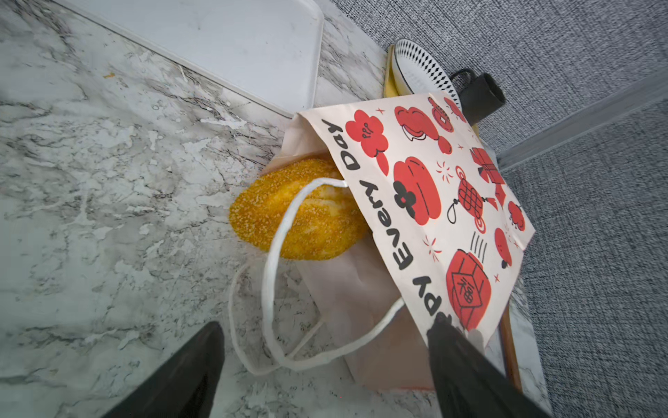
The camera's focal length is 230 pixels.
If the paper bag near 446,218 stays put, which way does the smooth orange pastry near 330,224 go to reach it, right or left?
right
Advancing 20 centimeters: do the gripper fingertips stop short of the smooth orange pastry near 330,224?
no
